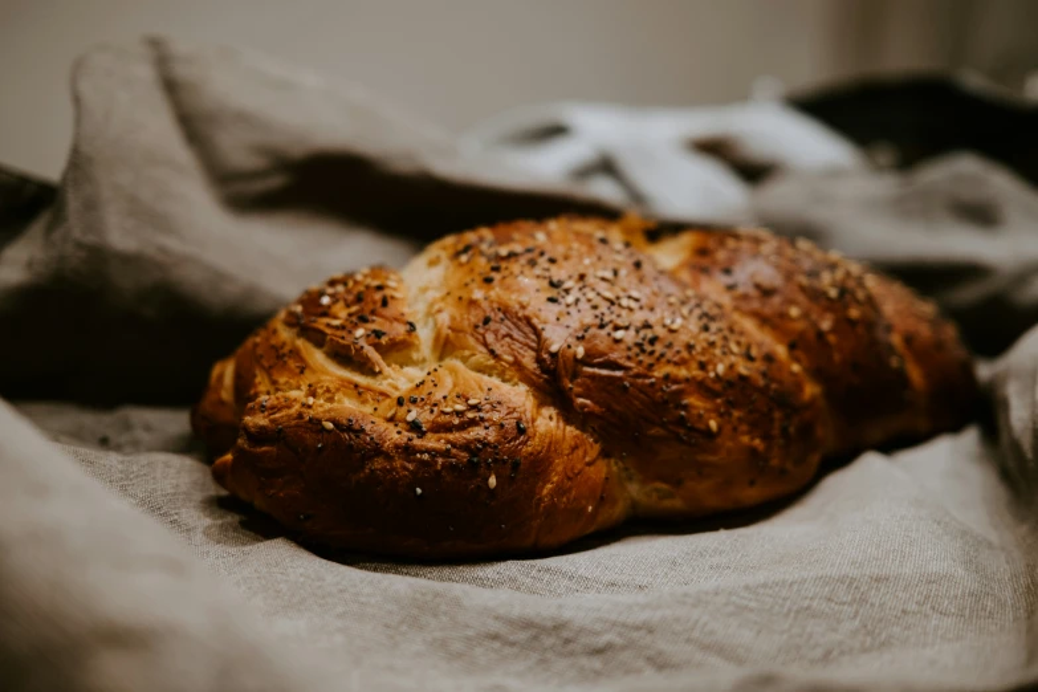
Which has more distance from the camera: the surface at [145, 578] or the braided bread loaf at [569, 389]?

The braided bread loaf at [569, 389].

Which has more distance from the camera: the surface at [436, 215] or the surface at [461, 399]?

The surface at [436, 215].

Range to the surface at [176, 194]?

14.3 in.

